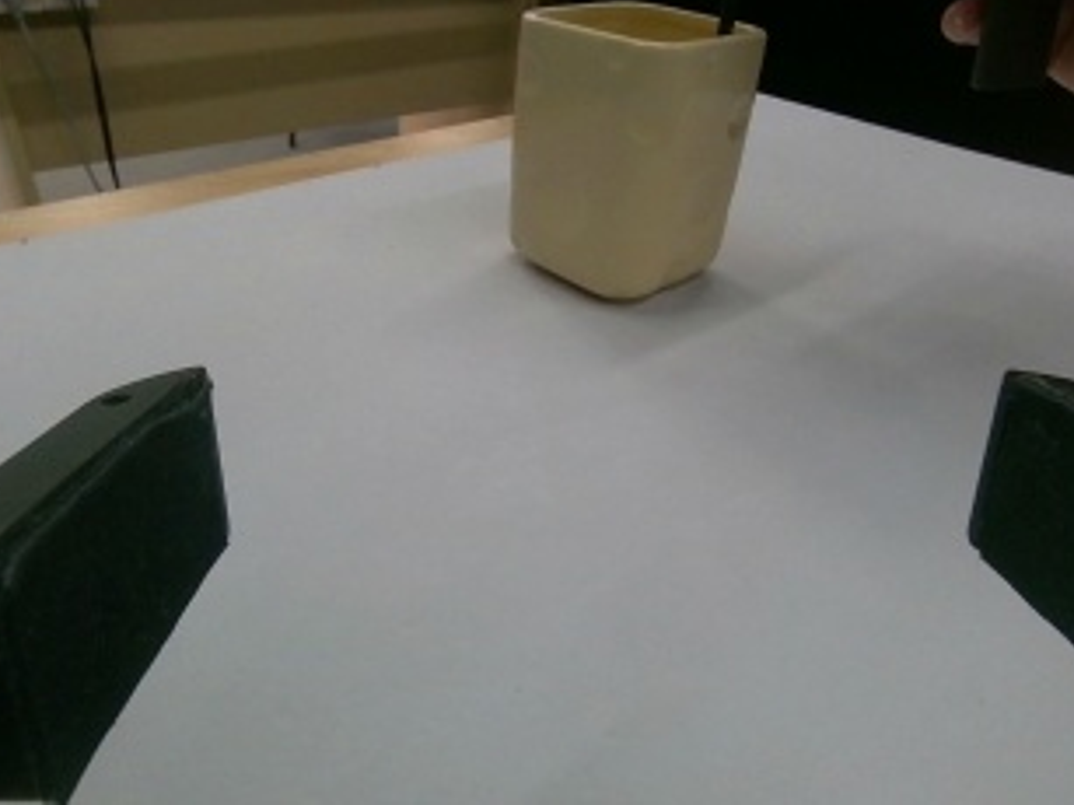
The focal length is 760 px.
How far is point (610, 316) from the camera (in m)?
0.335
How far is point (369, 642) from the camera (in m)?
0.194
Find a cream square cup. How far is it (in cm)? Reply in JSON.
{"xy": [634, 99], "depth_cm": 28.8}
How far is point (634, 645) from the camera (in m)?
0.197
